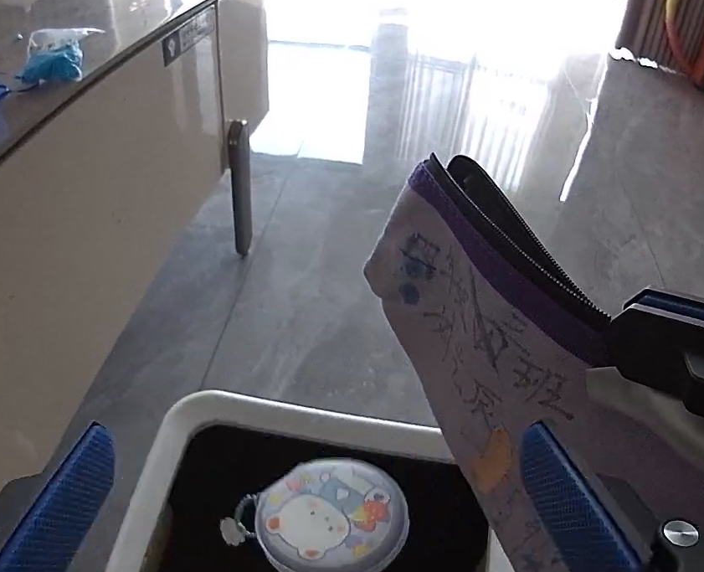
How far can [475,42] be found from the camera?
5.556 ft

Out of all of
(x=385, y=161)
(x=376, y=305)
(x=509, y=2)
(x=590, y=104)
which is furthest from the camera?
(x=509, y=2)

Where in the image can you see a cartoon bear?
(331, 521)

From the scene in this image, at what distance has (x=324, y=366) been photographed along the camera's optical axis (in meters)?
0.652

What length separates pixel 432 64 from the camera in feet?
4.817

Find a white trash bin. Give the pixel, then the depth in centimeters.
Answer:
(131, 566), 21.1 centimeters

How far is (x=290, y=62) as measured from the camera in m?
1.395

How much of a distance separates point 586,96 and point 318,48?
2.821 ft

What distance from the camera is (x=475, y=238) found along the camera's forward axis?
0.145 meters

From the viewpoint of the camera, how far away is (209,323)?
684 mm

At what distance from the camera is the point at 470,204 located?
0.148 m

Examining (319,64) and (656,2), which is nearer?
(319,64)

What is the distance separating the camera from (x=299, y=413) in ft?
0.925

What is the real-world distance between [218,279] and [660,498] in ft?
2.323

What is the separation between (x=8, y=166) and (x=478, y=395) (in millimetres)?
286

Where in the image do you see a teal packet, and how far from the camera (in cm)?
[52, 60], 28.7 cm

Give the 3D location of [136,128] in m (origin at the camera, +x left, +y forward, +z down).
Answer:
(0.183, 0.401, -0.136)

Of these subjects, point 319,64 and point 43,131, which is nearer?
point 43,131

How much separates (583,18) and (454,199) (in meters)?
2.882

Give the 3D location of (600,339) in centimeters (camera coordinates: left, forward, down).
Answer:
(-5.7, 10.8, 1.2)

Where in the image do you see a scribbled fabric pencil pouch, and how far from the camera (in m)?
(478, 332), 0.146 m
